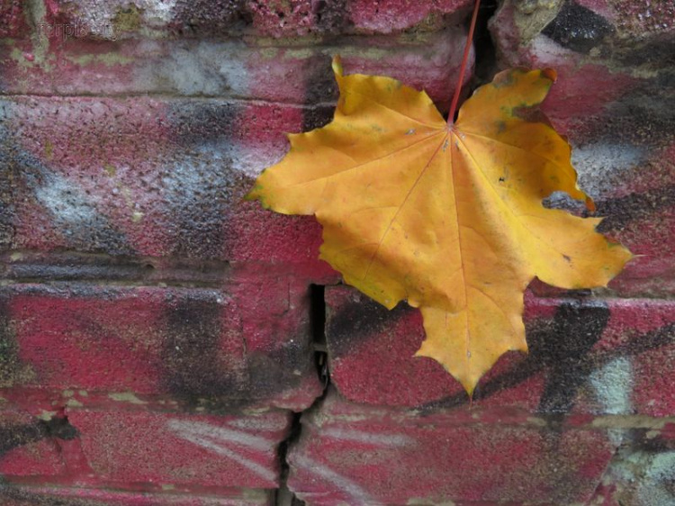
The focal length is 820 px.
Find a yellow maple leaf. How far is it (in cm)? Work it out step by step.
Position in the image: (445, 210)
Edges: (293, 134), (604, 285)
Apparent span = √((604 − 293)² + (285 − 134)²) = 346 px
True span ≈ 12.2 cm
Depth = focal length × true span / apparent span = 820 × 12.2 / 346 = 28.9 cm
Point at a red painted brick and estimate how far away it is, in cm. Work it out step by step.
Position in the image: (440, 459)
Edges: (292, 454), (607, 462)
Apparent span = √((607 − 292)² + (462 − 454)²) = 315 px
True span ≈ 14.4 cm
Depth = focal length × true span / apparent span = 820 × 14.4 / 315 = 37.5 cm
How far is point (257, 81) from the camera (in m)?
0.306
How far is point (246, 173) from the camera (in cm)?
31.6
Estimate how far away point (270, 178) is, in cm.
28.2
